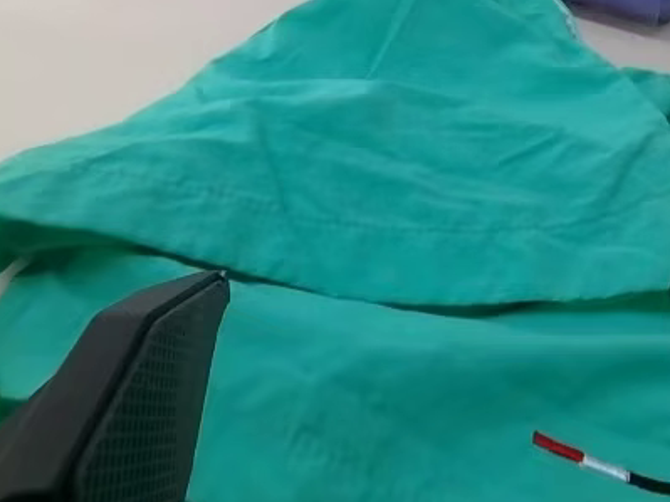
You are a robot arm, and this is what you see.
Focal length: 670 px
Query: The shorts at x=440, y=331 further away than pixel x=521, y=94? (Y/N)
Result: N
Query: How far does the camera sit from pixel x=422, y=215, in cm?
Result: 23.0 centimetres
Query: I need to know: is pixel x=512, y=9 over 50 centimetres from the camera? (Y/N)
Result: N
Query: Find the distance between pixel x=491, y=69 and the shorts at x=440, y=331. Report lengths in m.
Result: 0.166 metres
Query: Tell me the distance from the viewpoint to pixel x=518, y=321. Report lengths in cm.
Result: 20.8 centimetres
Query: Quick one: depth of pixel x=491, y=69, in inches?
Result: 11.9 inches
